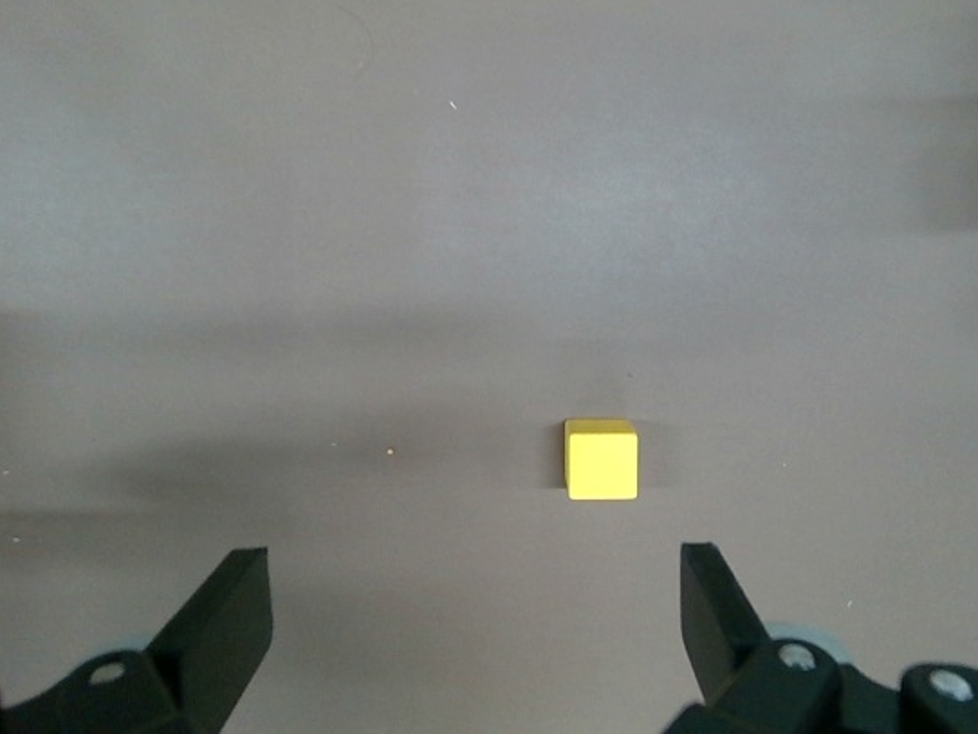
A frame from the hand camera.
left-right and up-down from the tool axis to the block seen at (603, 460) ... 7.3 centimetres right, then 9.3 centimetres down
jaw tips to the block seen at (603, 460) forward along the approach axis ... 33.4 centimetres
